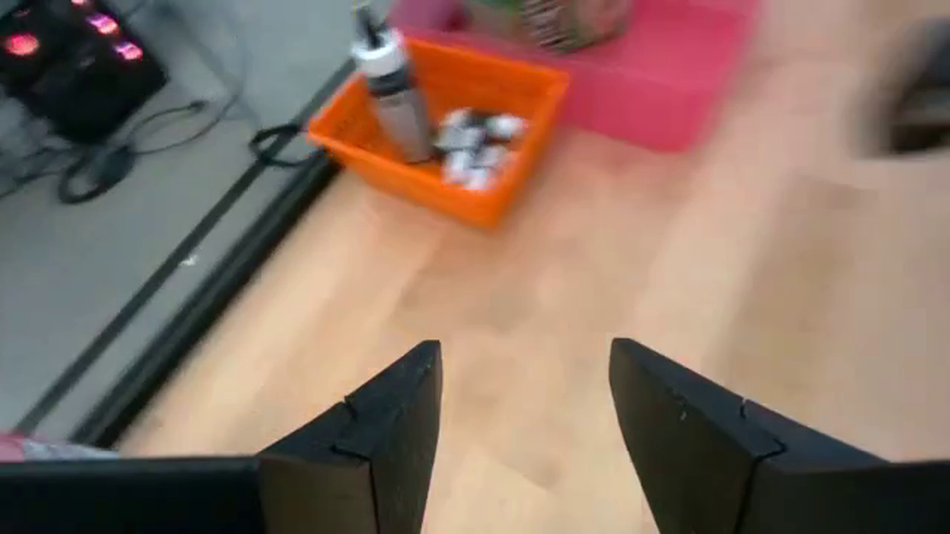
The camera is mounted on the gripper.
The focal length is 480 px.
[request] Is the pixel column number of the pink tray located at [655, 94] lower than that of the image's centre column?
[reply] no
[request] Sorting the image centre and the pink tray located at [655, 94] by x ascending, which comes first, the object or the centre?
[reply] the centre
